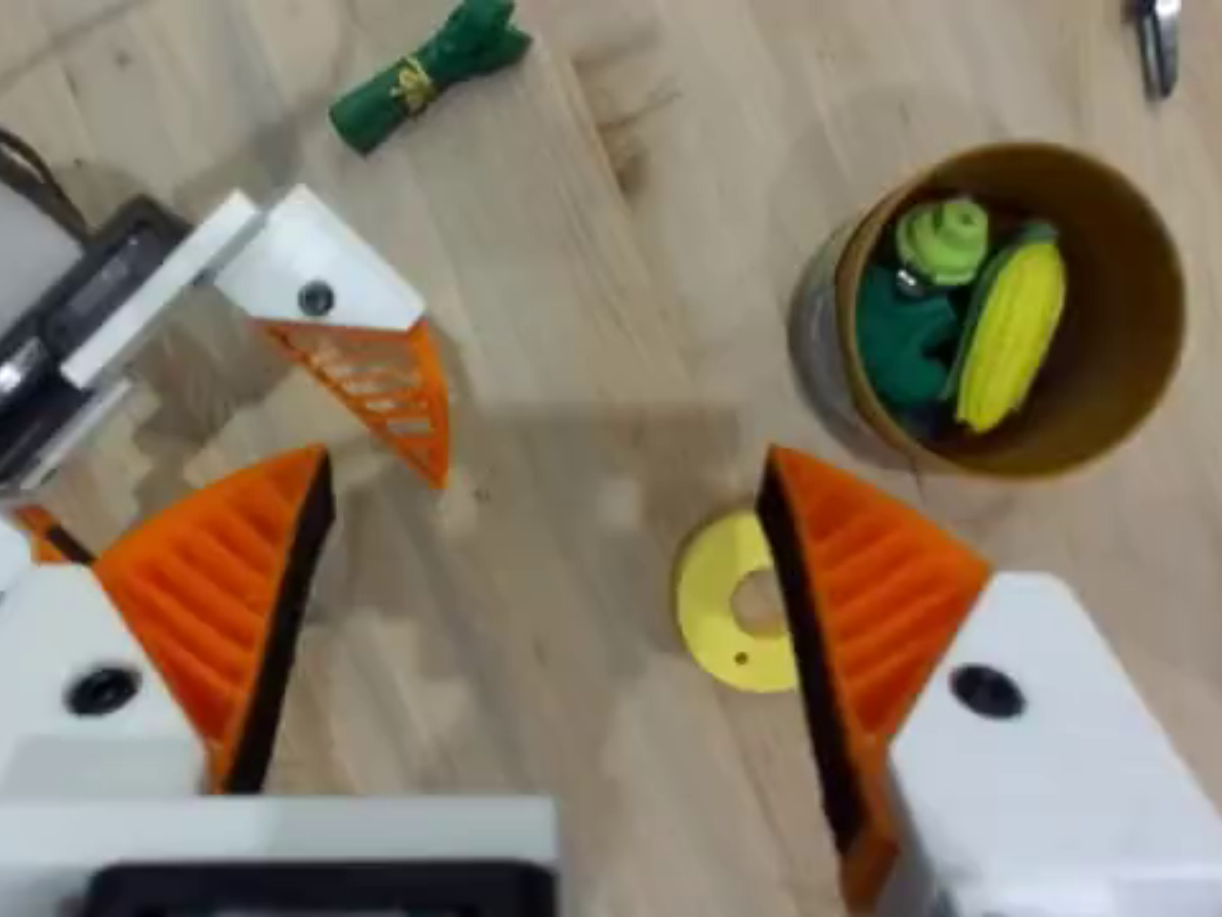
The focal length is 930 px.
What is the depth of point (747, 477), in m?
0.469
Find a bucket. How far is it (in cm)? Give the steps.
Location: (1032, 179)
Opposite edges: (989, 146), (989, 475)
Apparent size = 475 - 146 = 329 px
True size ≈ 13.7 cm
Depth = focal length × true size / apparent size = 930 × 13.7 / 329 = 38.7 cm
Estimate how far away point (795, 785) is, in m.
0.476
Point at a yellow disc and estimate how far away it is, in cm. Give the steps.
Location: (749, 661)
Opposite edges: (710, 526), (747, 687)
Apparent size = √((747 - 710)² + (687 - 526)²) = 165 px
True size ≈ 8.2 cm
Depth = focal length × true size / apparent size = 930 × 8.2 / 165 = 46.2 cm
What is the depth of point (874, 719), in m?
0.129
